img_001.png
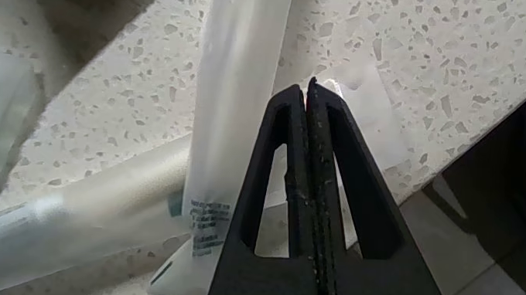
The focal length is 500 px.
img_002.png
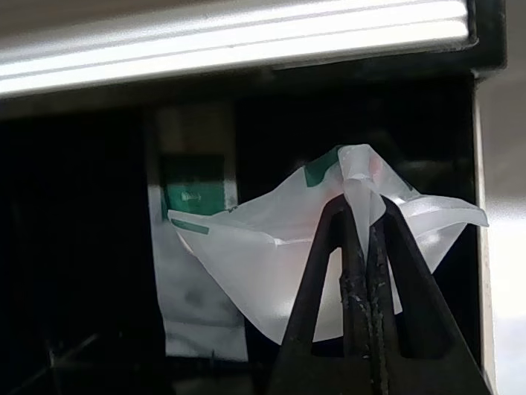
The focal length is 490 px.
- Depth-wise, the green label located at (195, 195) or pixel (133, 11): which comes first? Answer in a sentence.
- Between the green label located at (195, 195) and pixel (133, 11), the one that comes first in depth is pixel (133, 11).
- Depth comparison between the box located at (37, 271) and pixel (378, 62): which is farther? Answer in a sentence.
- Seen from the camera, of the box located at (37, 271) and pixel (378, 62) the further one is the box located at (37, 271).
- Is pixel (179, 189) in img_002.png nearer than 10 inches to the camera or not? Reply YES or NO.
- YES
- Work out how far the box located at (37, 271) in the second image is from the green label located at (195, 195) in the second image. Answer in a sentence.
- The actual distance between the box located at (37, 271) in the second image and the green label located at (195, 195) in the second image is close to 3.6 inches.
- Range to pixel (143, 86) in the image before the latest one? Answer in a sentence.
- The estimated depth of pixel (143, 86) in the image before the latest one from the camera is 7.9 inches.
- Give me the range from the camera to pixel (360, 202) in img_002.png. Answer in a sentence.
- Seen from the camera, pixel (360, 202) in img_002.png lies at a depth of 4.8 inches.
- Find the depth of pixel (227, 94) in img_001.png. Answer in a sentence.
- The z-distance from the camera to pixel (227, 94) in img_001.png is 6.6 inches.
